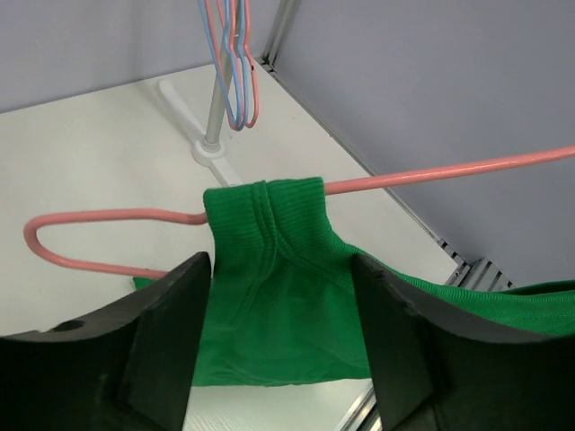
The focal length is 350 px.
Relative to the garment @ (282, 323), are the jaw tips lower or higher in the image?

higher

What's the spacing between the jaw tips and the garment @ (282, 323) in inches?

1.8in

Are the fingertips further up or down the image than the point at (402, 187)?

down

